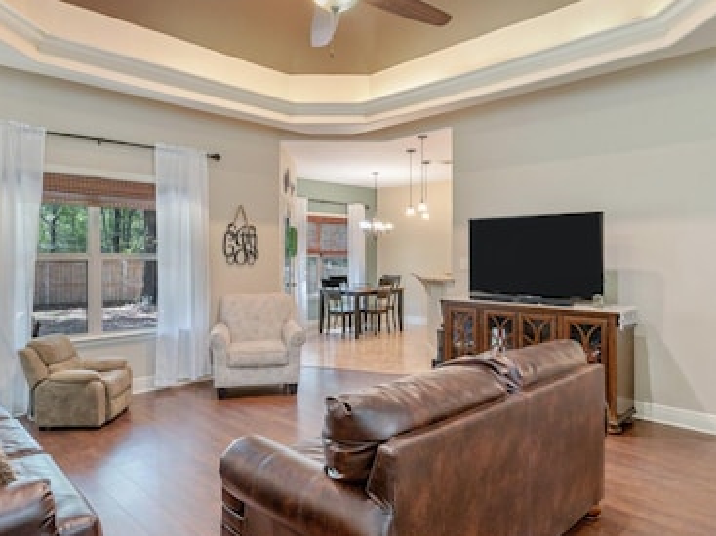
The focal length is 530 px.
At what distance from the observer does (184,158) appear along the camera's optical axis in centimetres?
538

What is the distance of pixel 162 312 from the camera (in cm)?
531

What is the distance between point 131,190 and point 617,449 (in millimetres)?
4770

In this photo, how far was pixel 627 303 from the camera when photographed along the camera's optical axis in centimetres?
450

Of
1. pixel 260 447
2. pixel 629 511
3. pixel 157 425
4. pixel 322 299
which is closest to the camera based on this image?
pixel 260 447

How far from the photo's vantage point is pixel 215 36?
5160 mm

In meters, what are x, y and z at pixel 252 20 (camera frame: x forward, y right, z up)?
(5.09, -1.04, 2.43)

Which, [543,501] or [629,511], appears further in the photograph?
[629,511]

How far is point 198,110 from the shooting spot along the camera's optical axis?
5.46m

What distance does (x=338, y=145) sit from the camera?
7.05 metres

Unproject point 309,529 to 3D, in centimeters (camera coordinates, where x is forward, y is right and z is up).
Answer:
(178, -17, -88)

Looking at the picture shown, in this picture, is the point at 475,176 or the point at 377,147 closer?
the point at 475,176

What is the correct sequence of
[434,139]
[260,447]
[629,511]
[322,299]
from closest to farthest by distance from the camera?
1. [260,447]
2. [629,511]
3. [434,139]
4. [322,299]

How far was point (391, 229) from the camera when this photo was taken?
1121 cm

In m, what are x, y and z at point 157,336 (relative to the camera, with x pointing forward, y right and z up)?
(5.33, -2.05, -0.69)

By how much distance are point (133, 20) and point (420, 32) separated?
2714 millimetres

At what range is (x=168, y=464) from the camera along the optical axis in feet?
11.3

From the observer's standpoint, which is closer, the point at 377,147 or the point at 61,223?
the point at 61,223

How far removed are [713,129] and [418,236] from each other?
23.3 feet

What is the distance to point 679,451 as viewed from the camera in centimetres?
371

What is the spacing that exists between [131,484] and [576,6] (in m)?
4.93

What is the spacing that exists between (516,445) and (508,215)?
3.47 meters

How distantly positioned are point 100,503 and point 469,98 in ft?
14.5
